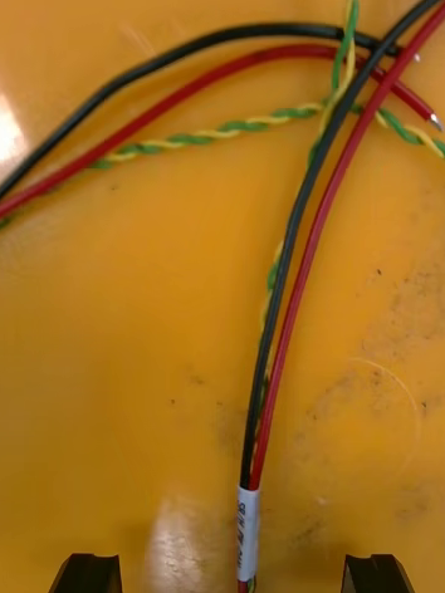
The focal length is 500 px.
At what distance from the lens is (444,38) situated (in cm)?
8.0

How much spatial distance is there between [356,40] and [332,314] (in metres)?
0.04

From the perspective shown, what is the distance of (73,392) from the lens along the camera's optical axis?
9.8cm

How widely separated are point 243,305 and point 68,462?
0.163 feet

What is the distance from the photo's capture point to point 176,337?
0.09 metres

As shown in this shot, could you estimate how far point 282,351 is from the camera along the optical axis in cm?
9.2

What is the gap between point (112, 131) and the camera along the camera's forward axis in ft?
0.28

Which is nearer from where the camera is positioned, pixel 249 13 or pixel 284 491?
pixel 249 13

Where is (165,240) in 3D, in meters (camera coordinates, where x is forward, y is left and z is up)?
(0.090, 0.010, 0.010)

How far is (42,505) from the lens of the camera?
0.10 m

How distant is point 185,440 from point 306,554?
3.8 cm

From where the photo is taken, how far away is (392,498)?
0.10 meters

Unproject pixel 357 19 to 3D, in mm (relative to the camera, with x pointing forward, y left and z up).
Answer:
(79, -21, 43)

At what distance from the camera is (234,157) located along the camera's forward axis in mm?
86
